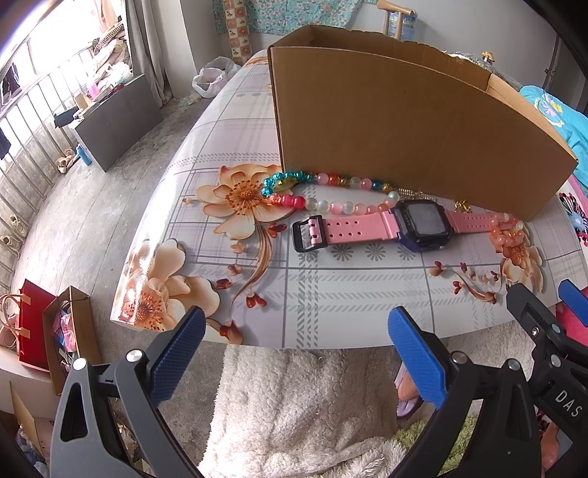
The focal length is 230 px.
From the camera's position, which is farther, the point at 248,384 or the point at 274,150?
the point at 274,150

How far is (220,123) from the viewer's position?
243mm

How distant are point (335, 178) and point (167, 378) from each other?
0.585 ft

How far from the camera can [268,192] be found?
0.18 m

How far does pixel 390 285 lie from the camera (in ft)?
0.47

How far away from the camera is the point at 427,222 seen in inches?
5.65

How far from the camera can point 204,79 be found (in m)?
1.20

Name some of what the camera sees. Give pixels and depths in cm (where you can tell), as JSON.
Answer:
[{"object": "orange bead bracelet", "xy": [509, 230]}, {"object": "fluffy white rug", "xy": [294, 405], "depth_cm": 14.0}, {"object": "pink-strapped watch", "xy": [382, 226], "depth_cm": 15.1}, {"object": "table", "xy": [331, 305], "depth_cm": 13.7}, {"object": "open cardboard box", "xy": [404, 121], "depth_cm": 12.6}, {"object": "multicoloured bead bracelet", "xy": [323, 191]}]

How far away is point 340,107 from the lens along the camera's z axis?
12.6cm

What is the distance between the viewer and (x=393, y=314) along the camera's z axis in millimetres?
106

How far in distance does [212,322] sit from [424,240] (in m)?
0.15

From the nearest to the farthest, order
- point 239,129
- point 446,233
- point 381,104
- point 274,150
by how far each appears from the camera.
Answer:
point 381,104 → point 446,233 → point 274,150 → point 239,129

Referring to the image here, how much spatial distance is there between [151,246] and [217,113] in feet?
0.69

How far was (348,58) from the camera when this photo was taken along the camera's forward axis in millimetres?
93

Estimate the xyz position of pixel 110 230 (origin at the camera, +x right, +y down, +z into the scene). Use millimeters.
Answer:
(-834, -81, 767)

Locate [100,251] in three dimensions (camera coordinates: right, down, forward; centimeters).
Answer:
(-85.0, 1.5, 71.7)

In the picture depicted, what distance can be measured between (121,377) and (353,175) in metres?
0.20

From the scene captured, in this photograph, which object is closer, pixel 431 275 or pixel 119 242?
pixel 431 275
